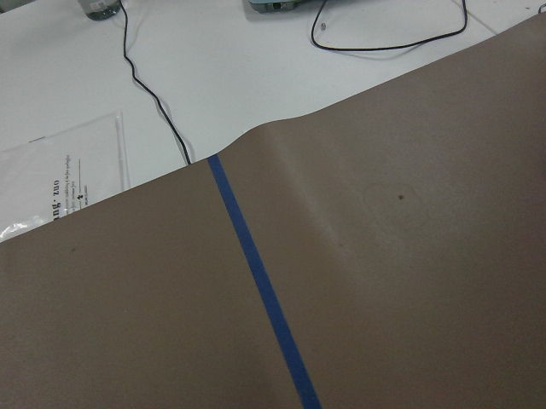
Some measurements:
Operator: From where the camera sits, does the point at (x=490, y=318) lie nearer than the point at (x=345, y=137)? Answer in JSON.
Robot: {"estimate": true}
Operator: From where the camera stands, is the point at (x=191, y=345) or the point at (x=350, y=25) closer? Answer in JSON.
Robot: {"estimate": "point at (x=191, y=345)"}
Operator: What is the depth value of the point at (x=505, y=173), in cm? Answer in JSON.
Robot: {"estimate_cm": 29.9}
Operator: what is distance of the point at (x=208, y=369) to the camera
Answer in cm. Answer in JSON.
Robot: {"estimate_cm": 26.0}
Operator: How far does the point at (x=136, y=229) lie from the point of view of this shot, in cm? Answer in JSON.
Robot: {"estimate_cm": 32.9}
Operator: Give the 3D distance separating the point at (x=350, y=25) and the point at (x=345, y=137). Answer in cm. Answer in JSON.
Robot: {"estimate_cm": 33.1}
